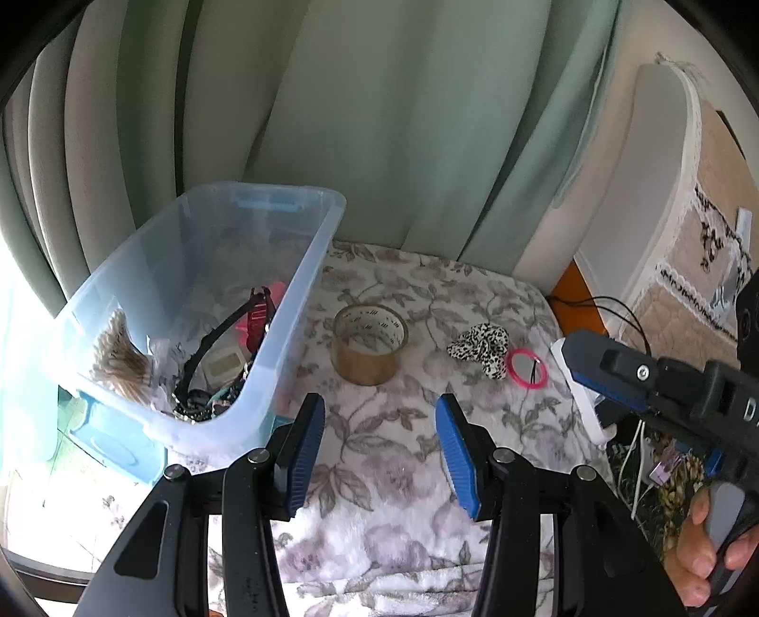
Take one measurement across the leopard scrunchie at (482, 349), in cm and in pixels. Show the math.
True size ≈ 5.6 cm
Edge pixels: (475, 362), (496, 325)
Size in pixels = √((496 − 475)² + (362 − 325)²) = 43 px
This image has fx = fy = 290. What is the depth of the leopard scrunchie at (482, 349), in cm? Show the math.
Distance from the camera = focal length × true size / size in pixels = 290 × 5.6 / 43 = 37.8 cm
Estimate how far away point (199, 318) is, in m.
0.355
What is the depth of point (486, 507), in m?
0.061
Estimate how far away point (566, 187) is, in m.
0.330
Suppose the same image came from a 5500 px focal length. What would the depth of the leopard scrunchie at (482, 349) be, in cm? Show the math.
Distance from the camera = focal length × true size / size in pixels = 5500 × 5.6 / 43 = 716.3 cm
